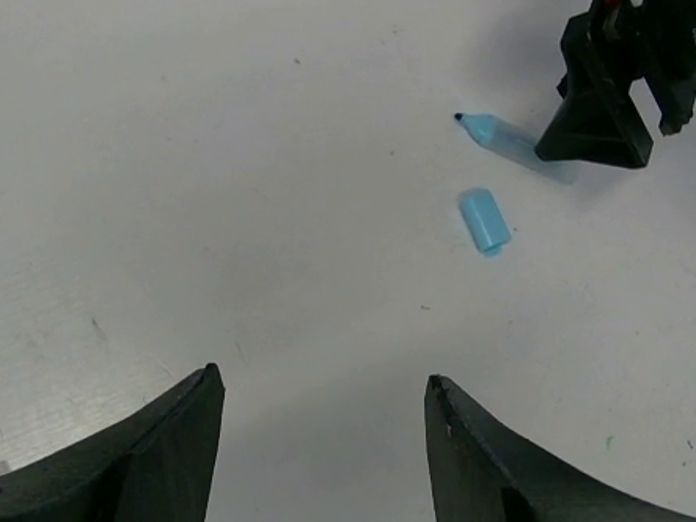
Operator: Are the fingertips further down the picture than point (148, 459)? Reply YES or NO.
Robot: NO
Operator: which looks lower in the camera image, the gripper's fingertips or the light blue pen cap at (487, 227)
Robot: the gripper's fingertips
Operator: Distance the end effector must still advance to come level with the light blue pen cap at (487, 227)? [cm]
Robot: 23.6
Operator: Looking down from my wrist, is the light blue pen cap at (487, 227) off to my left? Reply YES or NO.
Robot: NO
